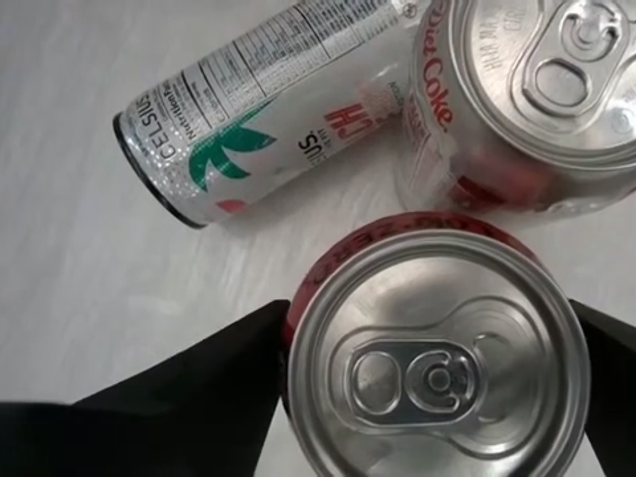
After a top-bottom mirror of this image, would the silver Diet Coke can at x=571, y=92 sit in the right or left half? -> right
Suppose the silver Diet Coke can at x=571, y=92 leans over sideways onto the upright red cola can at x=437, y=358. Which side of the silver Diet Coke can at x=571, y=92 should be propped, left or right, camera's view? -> left
